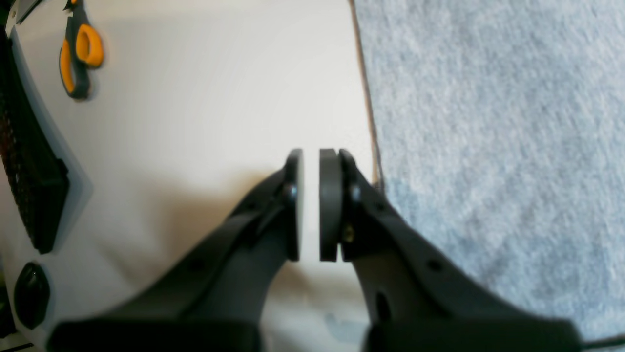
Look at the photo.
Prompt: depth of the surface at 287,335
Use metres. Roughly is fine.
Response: 0.19 metres

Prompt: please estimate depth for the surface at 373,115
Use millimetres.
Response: 161 millimetres

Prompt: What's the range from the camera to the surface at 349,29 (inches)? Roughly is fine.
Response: 7 inches

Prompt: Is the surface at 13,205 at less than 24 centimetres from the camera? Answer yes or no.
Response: No

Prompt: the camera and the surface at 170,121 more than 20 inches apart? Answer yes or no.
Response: No

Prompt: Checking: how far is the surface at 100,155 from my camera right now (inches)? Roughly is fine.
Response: 12 inches

